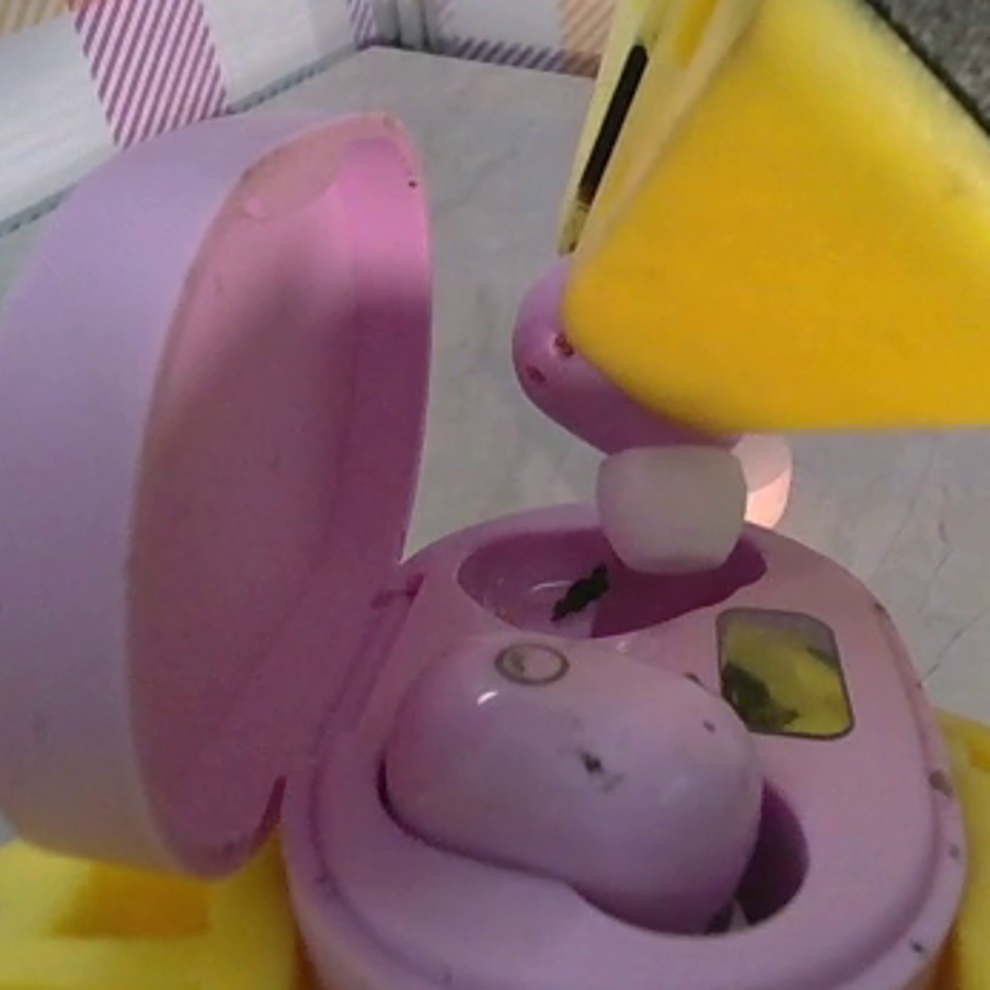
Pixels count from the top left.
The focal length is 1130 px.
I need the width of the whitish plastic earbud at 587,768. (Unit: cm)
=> Around 1.2cm across.
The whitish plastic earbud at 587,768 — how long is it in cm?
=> Probably 2.0cm.
